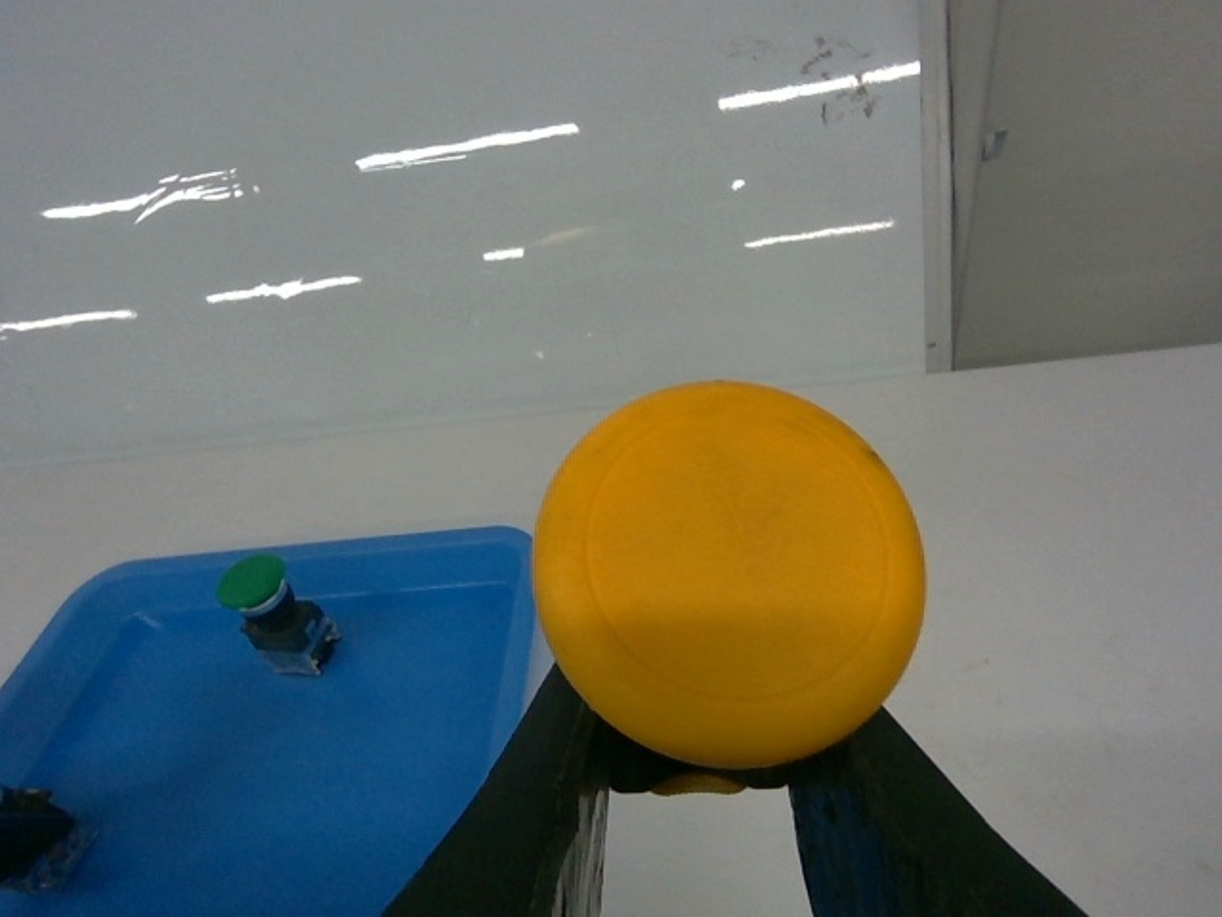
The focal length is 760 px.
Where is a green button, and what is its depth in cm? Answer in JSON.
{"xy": [252, 581], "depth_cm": 41.7}
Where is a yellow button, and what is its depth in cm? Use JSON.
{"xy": [732, 568], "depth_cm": 6.9}
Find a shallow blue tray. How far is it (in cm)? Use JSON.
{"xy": [239, 788], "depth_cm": 40.7}
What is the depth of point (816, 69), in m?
0.54
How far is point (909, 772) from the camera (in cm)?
6.8
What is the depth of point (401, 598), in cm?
48.8
